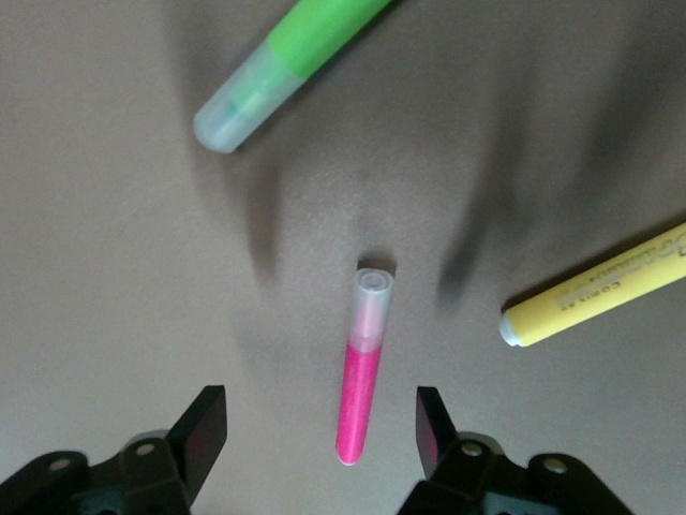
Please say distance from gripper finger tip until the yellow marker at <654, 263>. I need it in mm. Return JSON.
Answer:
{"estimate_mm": 132}
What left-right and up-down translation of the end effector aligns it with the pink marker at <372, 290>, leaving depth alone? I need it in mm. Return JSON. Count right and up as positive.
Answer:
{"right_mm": 20, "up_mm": 52}
